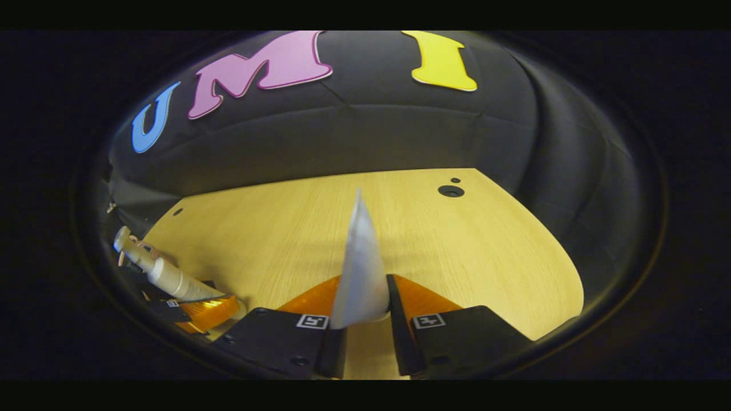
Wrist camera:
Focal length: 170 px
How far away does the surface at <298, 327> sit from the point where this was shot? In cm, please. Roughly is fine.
6
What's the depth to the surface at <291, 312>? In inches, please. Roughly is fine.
3
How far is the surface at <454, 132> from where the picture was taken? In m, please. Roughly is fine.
0.36
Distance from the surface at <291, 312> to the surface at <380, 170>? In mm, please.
463
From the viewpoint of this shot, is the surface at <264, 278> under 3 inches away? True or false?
false
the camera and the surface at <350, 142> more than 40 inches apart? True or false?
false
